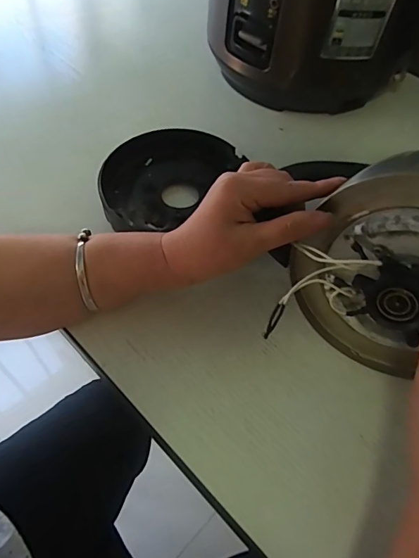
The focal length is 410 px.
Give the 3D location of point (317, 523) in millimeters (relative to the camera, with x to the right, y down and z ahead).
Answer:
(70, 159, 270)

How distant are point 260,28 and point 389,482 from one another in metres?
0.450

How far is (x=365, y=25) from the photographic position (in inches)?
16.09

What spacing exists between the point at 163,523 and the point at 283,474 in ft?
2.283

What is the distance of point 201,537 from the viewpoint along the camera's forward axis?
0.848 metres

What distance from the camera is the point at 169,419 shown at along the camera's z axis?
0.991 feet

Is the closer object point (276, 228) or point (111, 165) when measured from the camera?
point (276, 228)

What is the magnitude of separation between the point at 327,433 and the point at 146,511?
2.330 ft

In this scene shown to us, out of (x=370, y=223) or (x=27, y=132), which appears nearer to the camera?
(x=370, y=223)

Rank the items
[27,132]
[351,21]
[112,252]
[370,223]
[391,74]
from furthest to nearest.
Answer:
[27,132] → [391,74] → [351,21] → [112,252] → [370,223]

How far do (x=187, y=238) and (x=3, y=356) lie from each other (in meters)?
1.229

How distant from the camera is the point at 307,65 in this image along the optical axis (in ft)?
1.466

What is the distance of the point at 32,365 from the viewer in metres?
1.331

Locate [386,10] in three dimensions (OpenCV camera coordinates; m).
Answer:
(0.174, -0.265, 0.397)

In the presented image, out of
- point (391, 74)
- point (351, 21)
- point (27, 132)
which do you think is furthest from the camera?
point (27, 132)

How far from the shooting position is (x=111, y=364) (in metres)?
0.321

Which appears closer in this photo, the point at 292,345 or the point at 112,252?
the point at 112,252

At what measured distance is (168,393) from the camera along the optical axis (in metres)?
0.313

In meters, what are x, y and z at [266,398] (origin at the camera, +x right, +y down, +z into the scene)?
(0.043, 0.090, 0.313)

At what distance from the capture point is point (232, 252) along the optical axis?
0.918ft

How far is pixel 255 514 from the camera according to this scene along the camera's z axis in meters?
0.271

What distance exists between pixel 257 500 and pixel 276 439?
0.139 ft

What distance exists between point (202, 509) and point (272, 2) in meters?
0.890
